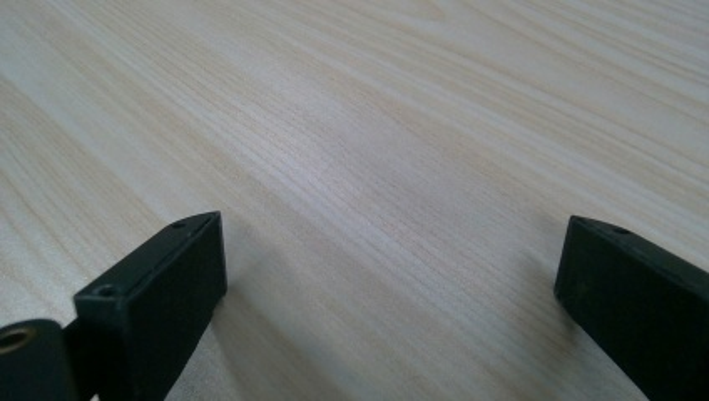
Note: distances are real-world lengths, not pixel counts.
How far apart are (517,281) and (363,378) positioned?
0.161 ft

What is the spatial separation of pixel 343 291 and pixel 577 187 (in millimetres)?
80

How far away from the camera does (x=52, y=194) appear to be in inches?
4.45

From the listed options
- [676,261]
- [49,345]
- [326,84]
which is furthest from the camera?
[326,84]

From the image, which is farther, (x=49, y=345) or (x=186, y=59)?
(x=186, y=59)

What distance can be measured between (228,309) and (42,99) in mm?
109

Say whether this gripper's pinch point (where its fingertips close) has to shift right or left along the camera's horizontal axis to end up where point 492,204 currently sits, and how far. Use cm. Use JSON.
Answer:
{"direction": "right", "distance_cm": 3.4}

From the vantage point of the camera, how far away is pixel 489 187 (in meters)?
0.114

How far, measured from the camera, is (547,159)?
4.68 inches

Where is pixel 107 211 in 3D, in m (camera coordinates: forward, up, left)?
(0.110, -0.003, 0.075)

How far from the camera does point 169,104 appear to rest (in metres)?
0.129

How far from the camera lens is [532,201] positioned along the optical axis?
0.112 metres

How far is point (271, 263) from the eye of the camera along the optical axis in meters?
0.103

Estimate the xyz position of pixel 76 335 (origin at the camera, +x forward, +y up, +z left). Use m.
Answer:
(0.049, -0.019, 0.038)

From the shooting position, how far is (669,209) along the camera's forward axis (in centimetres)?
11.0

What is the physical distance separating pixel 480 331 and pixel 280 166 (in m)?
0.076

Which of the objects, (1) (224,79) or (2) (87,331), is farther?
(1) (224,79)

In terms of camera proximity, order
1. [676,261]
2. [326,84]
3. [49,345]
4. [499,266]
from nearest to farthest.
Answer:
[49,345]
[676,261]
[499,266]
[326,84]

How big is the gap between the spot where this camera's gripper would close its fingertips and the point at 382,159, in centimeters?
2.1

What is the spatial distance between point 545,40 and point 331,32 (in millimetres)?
86

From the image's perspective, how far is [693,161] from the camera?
0.388 ft

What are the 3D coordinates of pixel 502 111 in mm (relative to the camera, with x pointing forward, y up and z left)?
(128, 32, -53)

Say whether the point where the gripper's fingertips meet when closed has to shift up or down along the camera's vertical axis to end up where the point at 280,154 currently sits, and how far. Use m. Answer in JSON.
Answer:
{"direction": "up", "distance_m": 0.022}

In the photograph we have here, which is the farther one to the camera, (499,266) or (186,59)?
(186,59)

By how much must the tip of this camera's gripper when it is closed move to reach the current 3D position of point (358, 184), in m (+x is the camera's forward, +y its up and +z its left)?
(0.002, 0.011, 0.007)

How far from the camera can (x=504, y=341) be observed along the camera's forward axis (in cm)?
9.3
